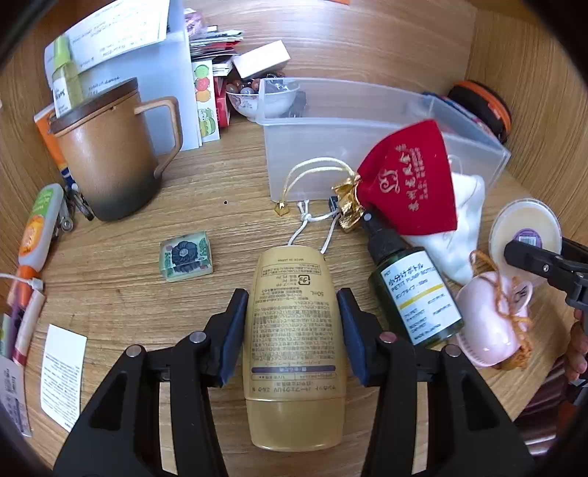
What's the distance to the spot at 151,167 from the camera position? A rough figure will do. 17 centimetres
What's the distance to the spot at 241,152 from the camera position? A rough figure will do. 24 centimetres
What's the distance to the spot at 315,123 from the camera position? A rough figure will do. 13 centimetres
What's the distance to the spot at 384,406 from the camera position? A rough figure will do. 5 centimetres
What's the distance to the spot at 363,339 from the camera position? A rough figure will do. 8 centimetres
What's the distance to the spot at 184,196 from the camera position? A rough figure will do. 19 centimetres
